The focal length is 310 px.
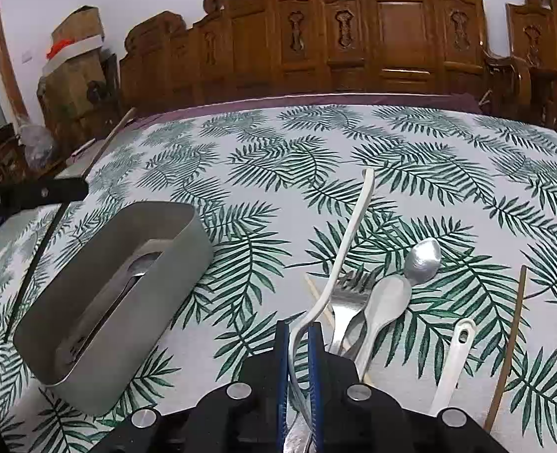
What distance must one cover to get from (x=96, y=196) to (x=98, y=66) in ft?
5.95

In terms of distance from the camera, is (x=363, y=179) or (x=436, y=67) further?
(x=436, y=67)

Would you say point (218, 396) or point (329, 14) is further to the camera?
point (329, 14)

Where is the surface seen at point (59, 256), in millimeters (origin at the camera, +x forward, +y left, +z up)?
(385, 341, -37)

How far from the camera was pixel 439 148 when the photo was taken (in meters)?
0.41

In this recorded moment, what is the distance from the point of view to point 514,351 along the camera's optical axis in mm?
153

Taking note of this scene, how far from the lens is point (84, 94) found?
1.59 metres

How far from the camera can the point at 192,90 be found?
61.01 inches

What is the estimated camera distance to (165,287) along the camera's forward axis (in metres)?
0.23

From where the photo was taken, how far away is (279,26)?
120.3 cm

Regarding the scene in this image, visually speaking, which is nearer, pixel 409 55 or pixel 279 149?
pixel 279 149

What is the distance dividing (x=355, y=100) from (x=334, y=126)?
24.29 inches

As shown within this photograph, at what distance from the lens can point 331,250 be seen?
0.28 metres

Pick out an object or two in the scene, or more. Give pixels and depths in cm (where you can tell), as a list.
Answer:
- desk (548, 200): 26.9 cm
- white spoon (350, 230)

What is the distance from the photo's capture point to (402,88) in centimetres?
108.7

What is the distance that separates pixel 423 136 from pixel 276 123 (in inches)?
11.63

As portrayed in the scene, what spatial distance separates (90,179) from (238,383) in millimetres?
736

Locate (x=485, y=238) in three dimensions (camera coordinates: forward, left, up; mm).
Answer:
(246, -198, -7)
